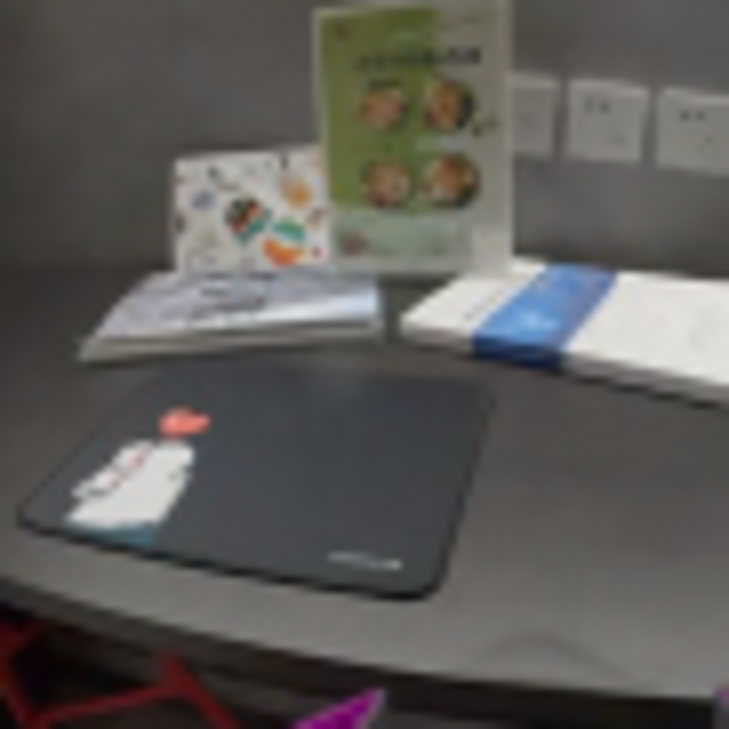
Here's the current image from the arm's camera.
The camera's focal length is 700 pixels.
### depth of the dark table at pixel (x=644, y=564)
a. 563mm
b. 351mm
b. 351mm

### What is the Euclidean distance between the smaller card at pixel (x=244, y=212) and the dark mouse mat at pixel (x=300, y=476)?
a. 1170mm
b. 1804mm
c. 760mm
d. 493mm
d. 493mm

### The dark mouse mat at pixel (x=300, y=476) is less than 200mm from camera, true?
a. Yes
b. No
b. No

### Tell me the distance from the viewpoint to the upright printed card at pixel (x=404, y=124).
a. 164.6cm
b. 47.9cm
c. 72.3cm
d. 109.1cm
c. 72.3cm

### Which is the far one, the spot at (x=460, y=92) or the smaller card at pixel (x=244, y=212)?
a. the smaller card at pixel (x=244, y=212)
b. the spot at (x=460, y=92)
a. the smaller card at pixel (x=244, y=212)

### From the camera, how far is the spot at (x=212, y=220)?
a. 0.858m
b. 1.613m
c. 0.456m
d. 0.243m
a. 0.858m

